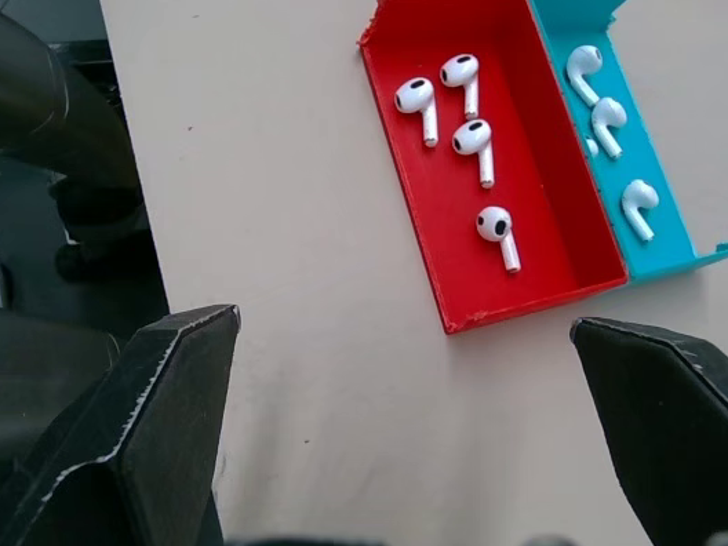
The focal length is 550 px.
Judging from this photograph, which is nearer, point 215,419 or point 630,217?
point 215,419

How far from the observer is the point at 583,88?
0.907ft

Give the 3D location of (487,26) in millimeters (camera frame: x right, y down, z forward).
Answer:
(60, -119, 266)

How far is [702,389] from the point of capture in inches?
2.63

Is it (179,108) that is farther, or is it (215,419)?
(179,108)

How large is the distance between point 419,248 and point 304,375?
2.92 inches

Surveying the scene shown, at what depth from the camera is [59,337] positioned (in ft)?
1.188

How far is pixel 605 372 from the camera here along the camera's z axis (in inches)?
3.62

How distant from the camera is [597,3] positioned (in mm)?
281

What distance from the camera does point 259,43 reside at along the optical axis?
24.9 centimetres

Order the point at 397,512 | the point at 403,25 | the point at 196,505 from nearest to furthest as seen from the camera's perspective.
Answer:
the point at 196,505 < the point at 397,512 < the point at 403,25

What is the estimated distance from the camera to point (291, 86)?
9.69 inches

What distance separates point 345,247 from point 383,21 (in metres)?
0.104

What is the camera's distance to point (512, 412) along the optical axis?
22.1 centimetres

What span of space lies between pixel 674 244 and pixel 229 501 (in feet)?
0.777

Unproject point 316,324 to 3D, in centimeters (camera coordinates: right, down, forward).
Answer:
(-1.9, 2.0, 21.5)

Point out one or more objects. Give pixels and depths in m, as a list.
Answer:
- red tray (417, 213): 0.238 m
- blue tray (666, 219): 0.271 m

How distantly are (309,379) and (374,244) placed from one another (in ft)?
0.208
